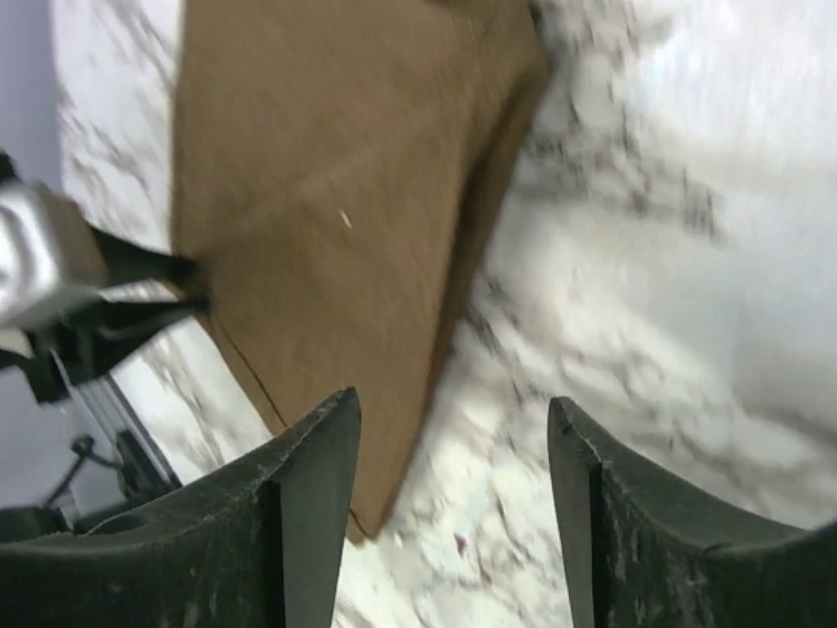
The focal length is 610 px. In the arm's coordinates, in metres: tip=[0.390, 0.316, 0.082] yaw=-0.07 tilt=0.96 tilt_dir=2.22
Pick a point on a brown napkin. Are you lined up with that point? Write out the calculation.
Brown napkin: pixel (361, 89)
Going straight down, the gripper lands at: (595, 358)
Offset right in the image ≈ -0.101 m
Offset up in the image ≈ 0.094 m
Image right, in the arm's axes = (cos(yaw), sin(yaw)) = (cos(-0.07), sin(-0.07)) = (0.998, -0.070)
Image up, in the arm's axes = (-sin(yaw), cos(yaw)) = (0.070, 0.998)
Move = offset right · image right + offset up · image up = -0.101 · (0.998, -0.070) + 0.094 · (0.070, 0.998) = (-0.094, 0.101) m
Goal = tip + move = (0.390, 0.316) + (-0.094, 0.101) = (0.296, 0.417) m
Length of the move = √((-0.094)² + 0.101²) = 0.138 m
Lined up (within 0.02 m)? 0.138 ≥ 0.02, so no
